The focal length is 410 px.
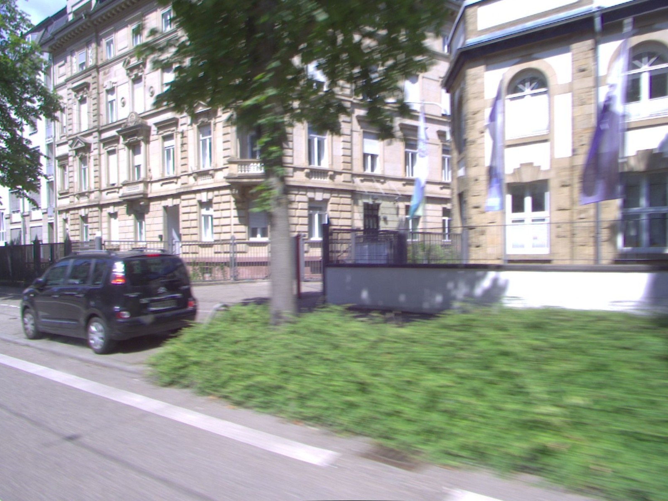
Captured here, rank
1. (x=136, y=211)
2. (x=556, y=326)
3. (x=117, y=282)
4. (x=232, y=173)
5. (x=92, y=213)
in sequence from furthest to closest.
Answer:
(x=92, y=213), (x=136, y=211), (x=232, y=173), (x=117, y=282), (x=556, y=326)

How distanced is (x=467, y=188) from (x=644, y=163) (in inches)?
196

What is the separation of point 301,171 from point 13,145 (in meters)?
11.7

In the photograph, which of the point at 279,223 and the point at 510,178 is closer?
the point at 279,223

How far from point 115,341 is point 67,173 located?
97.9ft

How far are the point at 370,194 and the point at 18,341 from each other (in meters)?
16.9

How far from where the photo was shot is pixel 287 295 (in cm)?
562

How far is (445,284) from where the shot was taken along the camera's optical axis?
839cm

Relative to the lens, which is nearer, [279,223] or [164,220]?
[279,223]

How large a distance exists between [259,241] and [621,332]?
17284mm

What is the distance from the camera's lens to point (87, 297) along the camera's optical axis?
7073 millimetres

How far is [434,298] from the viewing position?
28.0 feet

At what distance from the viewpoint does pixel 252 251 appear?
20.4 m

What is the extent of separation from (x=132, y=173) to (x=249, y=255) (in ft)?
35.6

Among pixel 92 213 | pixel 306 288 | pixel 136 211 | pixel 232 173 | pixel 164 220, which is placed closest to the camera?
pixel 306 288

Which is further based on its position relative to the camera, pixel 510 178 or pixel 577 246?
pixel 510 178

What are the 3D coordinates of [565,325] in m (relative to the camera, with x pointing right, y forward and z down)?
(2.19, 3.75, 0.67)

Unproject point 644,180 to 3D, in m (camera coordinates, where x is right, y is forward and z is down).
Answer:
(8.95, 11.43, -1.95)

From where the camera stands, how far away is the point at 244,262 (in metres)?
20.5

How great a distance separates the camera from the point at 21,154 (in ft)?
49.7

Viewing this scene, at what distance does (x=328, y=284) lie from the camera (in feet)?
32.9

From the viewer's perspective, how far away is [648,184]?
11.4 m

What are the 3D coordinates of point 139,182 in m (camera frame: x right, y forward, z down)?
(-11.43, 24.81, -3.83)
